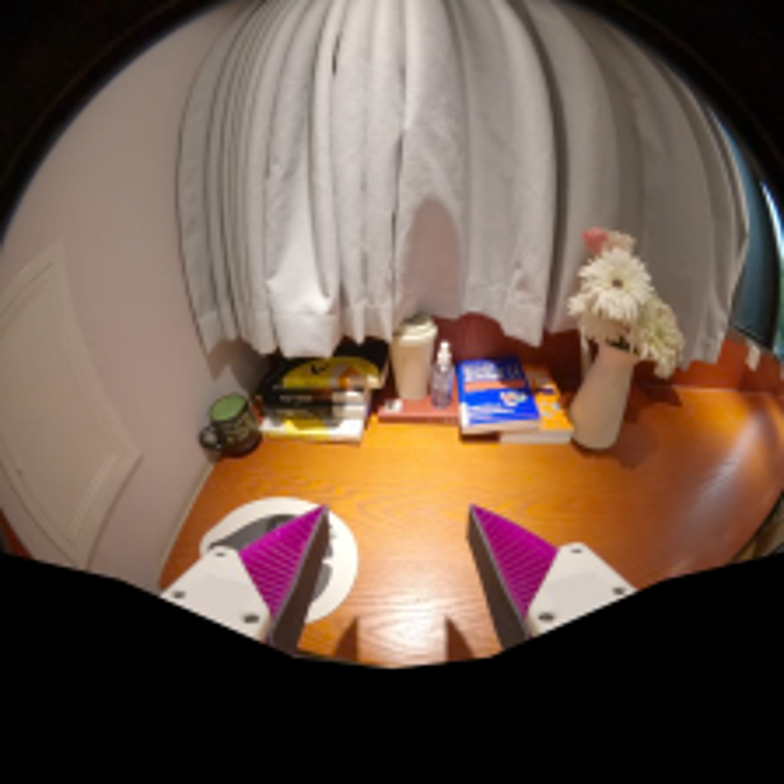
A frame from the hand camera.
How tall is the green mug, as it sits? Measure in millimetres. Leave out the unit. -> 101
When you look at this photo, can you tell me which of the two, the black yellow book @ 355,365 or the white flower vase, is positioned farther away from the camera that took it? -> black yellow book
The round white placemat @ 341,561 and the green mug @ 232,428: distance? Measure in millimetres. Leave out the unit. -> 309
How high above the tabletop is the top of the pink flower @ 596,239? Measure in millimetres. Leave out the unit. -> 387
